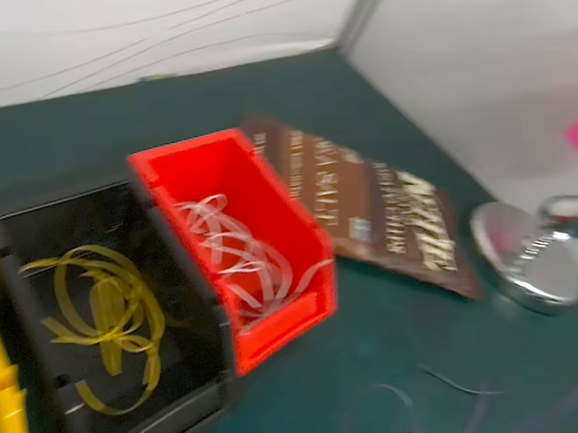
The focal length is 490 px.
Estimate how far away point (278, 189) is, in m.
0.443
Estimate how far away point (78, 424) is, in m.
0.271
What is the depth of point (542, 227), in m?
0.589
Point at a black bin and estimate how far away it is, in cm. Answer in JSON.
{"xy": [110, 214], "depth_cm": 40.3}
